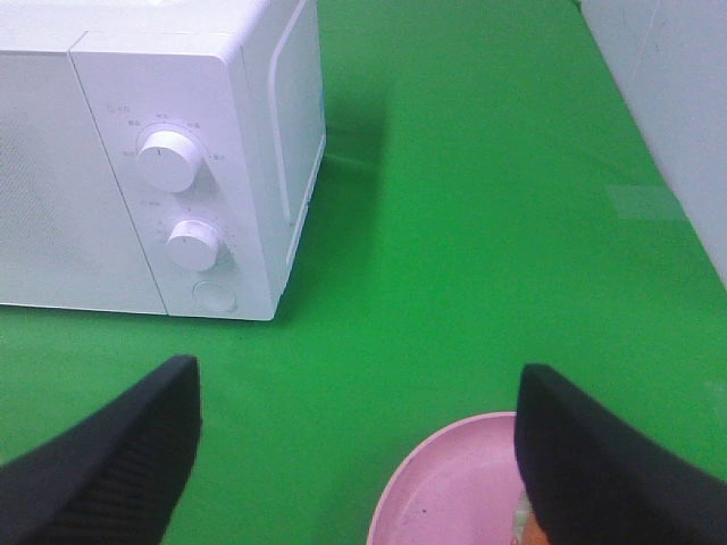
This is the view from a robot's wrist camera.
The straight-line distance between the pink plate at pixel 442,483 and the spot at pixel 666,278 is 30 cm.
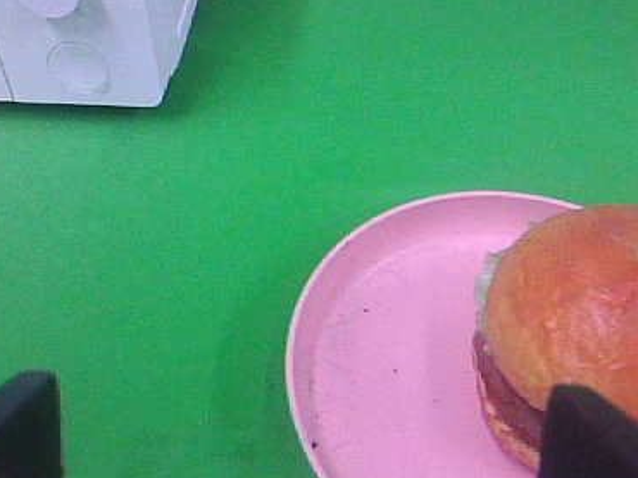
The straight-line distance between the pink plate at pixel 395,366 and the burger at pixel 618,323 is 13 cm.
